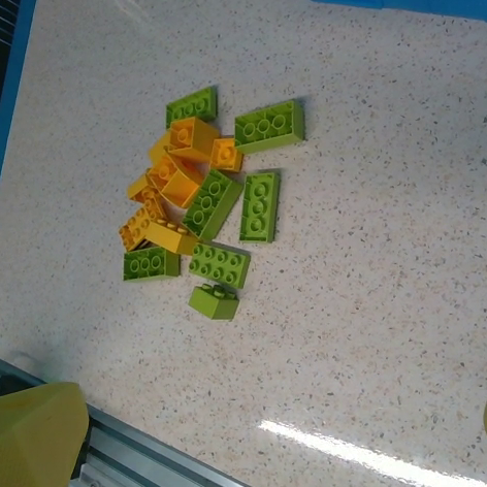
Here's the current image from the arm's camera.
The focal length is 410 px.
- If each object's y is its pixel distance from the top edge of the image, which is nearer zero, the small green brick @ column 151, row 263 or the orange lego @ column 192, row 136?
- The orange lego
- If the image were displayed upside down on a monitor, which of the orange lego @ column 192, row 136 or the small green brick @ column 151, row 263 would a viewer see further down the screen?
- The orange lego
